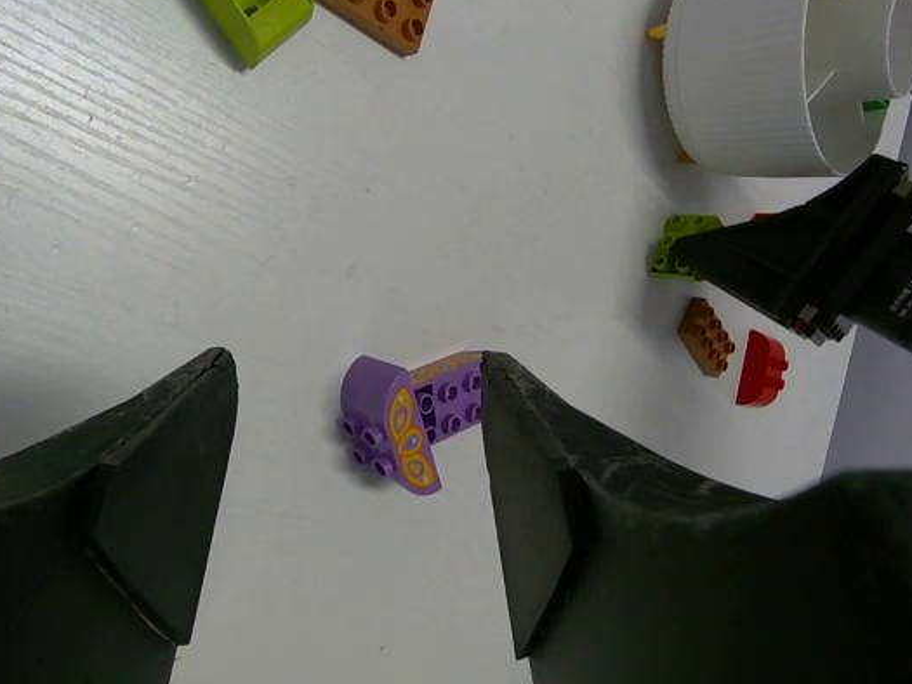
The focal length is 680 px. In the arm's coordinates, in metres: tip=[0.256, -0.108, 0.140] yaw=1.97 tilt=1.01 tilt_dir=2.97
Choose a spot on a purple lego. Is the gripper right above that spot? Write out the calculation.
Purple lego: pixel (400, 412)
Going straight down, the gripper lands at: (138, 311)
Gap right in the picture: about 0.098 m
Gap up in the picture: about -0.047 m
Picture right, in the arm's axes = (cos(yaw), sin(yaw)) = (cos(1.97), sin(1.97)) = (-0.389, 0.921)
Picture up, in the arm's axes = (-sin(yaw), cos(yaw)) = (-0.921, -0.389)
Move = gap right * picture right + gap up * picture up = 0.098 * (-0.389, 0.921) + (-0.047) * (-0.921, -0.389) = (0.005, 0.109) m
Goal = tip + move = (0.256, -0.108) + (0.005, 0.109) = (0.261, 0.001) m
Length of the move = sqrt(0.005^2 + 0.109^2) = 0.109 m
Lined up (within 0.02 m)? 0.109 >= 0.02, so no
